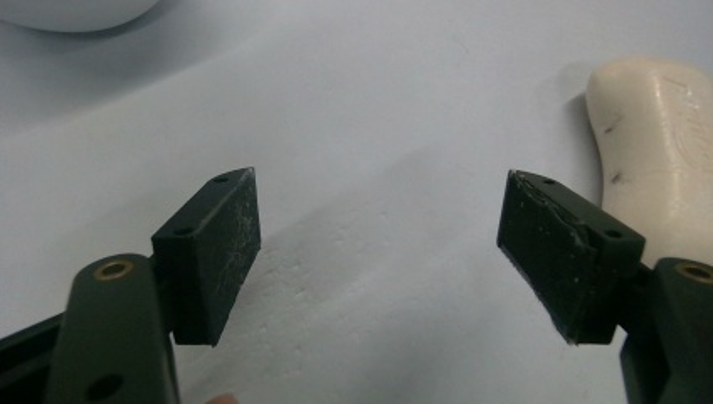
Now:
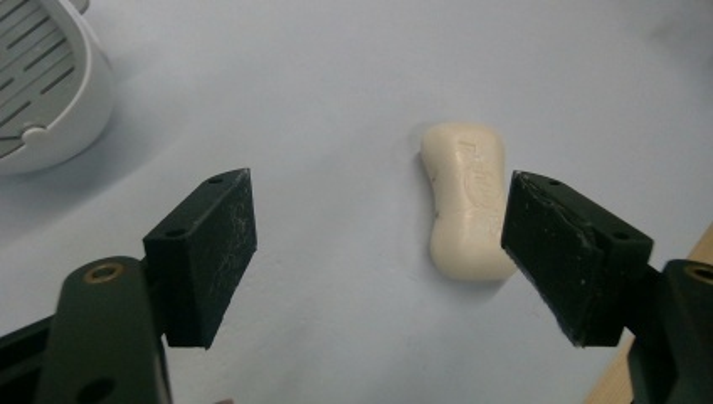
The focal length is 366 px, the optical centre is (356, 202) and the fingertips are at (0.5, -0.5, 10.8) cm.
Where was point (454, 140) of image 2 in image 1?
[655, 76]
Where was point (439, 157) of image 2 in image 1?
[627, 98]
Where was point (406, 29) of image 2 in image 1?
out of view
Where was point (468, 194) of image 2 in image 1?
[679, 150]
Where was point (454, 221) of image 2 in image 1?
[653, 185]
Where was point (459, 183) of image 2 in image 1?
[664, 135]
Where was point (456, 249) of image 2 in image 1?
[658, 225]
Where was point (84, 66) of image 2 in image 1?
out of view
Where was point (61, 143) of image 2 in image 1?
out of view
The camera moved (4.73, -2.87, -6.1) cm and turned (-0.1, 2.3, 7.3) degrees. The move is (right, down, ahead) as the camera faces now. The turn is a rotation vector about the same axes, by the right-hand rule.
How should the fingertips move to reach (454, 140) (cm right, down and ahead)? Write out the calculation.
In image 1: (655, 76)
Lens distortion: small
Corrected for the turn = (655, 76) rotated by (0.1, -2.3, -7.3) degrees = (614, 44)
Parallax in x = 614 - 454 = 160 px
Pixels from centre = 614 - 356 = 258 px
Depth = (focal length · move right - pixels from centre · move ahead) / parallax = (366 · 4.73 - 258 · (-6.1)) / 160 = (1731.18 - (-1573.8)) / 160 = 3304.98 / 160 = 20.7 cm
Right of the camera = (x - centre x) · depth / focal length = (454 - 356) · 20.7 / 366 = 5.5 cm
Down from the camera = (y - centre y) · depth / focal length = (140 - 202) · 20.7 / 366 = -3.5 cm
Offset = (right, down, depth) - fingertips = (5.5, -3.5, 20.7) - (0.5, -0.5, 10.8) = (5.0, -3.0, 9.9) cm
If I closed now, would that point be between the fingertips? no
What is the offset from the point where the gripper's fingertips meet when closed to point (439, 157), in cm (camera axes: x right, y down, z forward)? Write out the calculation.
In image 1: (627, 98)
Lens distortion: small
Corrected for the turn = (627, 98) rotated by (0.1, -2.3, -7.3) degrees = (590, 68)
Parallax in x = 590 - 439 = 151 px
Pixels from centre = 590 - 356 = 234 px
Depth = (focal length · move right - pixels from centre · move ahead) / parallax = (366 · 4.73 - 234 · (-6.1)) / 151 = (1731.18 - (-1427.4)) / 151 = 3158.58 / 151 = 20.9 cm
Right of the camera = (x - centre x) · depth / focal length = (439 - 356) · 20.9 / 366 = 4.7 cm
Down from the camera = (y - centre y) · depth / focal length = (157 - 202) · 20.9 / 366 = -2.6 cm
Offset = (right, down, depth) - fingertips = (4.7, -2.6, 20.9) - (0.5, -0.5, 10.8) = (4.2, -2.1, 10.1) cm
If I closed now, would that point be between the fingertips? no
